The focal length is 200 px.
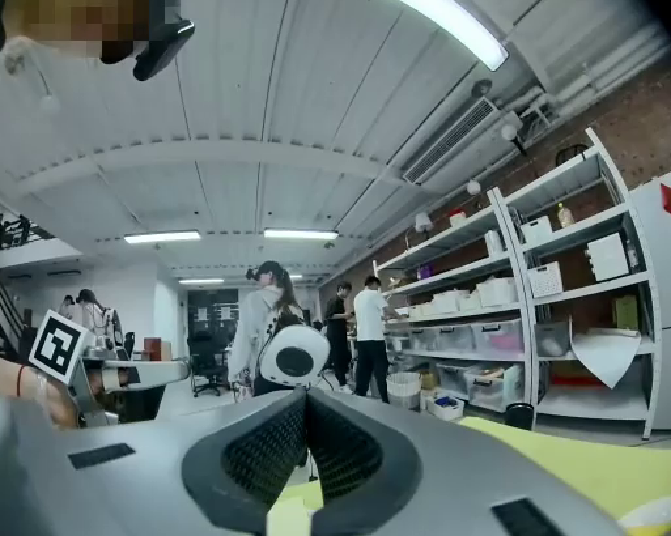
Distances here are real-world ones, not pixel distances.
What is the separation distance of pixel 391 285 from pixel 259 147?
8.328 feet

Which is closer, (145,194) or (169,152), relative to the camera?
(169,152)

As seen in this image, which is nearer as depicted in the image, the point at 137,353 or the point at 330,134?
the point at 330,134

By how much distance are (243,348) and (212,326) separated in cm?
472.1

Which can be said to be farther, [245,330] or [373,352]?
[373,352]

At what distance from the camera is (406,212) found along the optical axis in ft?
11.787

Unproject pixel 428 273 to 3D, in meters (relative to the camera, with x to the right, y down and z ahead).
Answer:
(1.185, 0.057, 2.462)

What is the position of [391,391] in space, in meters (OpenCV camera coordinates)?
(0.624, 1.267, 1.822)

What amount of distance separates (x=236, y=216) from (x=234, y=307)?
302.6 centimetres

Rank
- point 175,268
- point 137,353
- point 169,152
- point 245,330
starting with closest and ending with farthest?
point 245,330
point 169,152
point 137,353
point 175,268

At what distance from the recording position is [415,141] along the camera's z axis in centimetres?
198.2

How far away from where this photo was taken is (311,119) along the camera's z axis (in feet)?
5.714

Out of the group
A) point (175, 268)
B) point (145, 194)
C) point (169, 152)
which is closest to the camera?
point (169, 152)

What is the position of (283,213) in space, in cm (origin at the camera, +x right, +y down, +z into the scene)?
(-87.1, -94.2, 326.9)

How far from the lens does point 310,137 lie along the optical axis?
1.958m

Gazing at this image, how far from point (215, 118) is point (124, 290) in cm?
479.2

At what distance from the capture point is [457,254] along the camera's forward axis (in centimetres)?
259.3

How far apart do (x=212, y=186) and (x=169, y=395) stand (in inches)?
140.85

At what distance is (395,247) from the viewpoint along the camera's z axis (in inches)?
154.81

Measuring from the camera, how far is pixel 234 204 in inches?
109.05

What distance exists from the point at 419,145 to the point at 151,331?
6140mm

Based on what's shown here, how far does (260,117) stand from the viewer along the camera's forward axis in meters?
1.589

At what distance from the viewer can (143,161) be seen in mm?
1352
